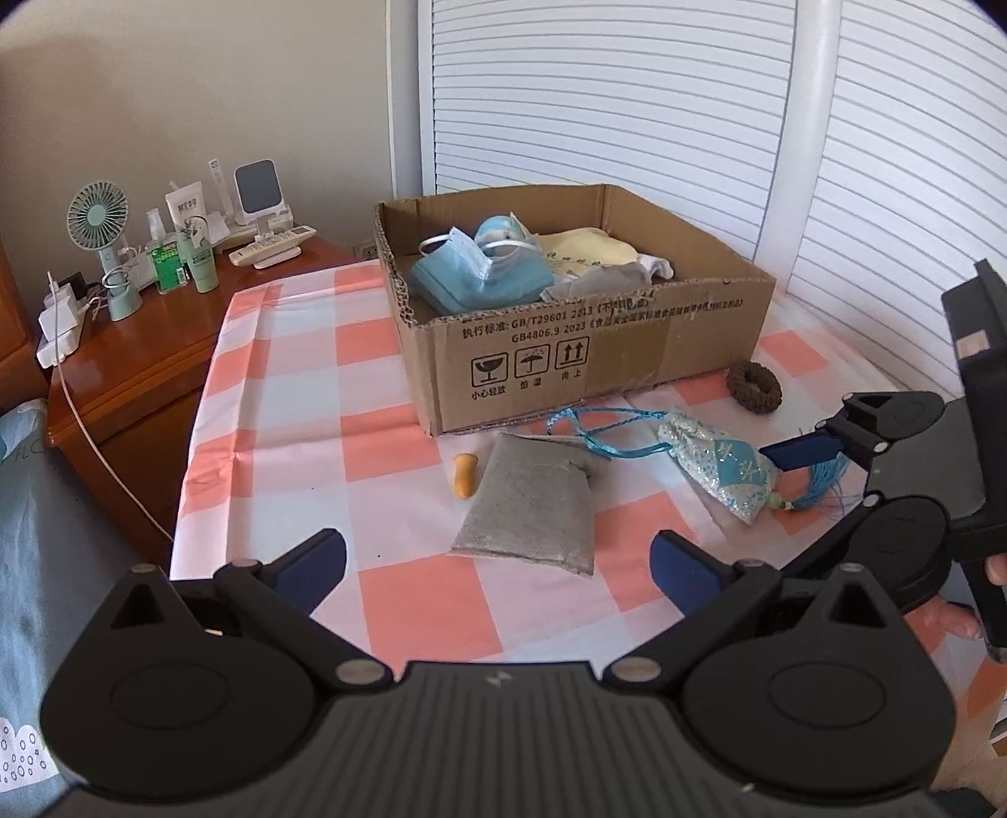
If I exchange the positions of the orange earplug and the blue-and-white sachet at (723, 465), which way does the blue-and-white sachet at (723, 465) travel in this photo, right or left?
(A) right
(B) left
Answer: B
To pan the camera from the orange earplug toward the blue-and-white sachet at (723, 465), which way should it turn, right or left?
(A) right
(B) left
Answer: A
